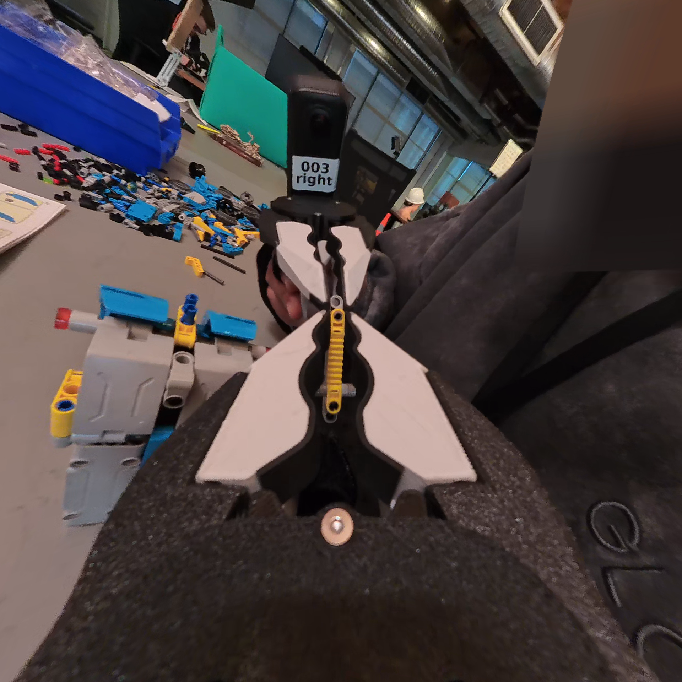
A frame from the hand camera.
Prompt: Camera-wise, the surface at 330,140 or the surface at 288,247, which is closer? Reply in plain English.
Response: The surface at 288,247 is nearer.

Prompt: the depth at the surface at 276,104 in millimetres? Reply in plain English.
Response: I'd estimate 1211 millimeters.

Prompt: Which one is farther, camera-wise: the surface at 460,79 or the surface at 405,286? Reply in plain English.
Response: The surface at 460,79 is more distant.

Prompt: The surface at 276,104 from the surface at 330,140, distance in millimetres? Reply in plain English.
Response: That's roughly 1322 millimeters.

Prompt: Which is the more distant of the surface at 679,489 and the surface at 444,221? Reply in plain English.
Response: The surface at 444,221 is the farther one.

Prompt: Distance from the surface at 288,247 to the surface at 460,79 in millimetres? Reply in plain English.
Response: I'd say 6319 millimeters.

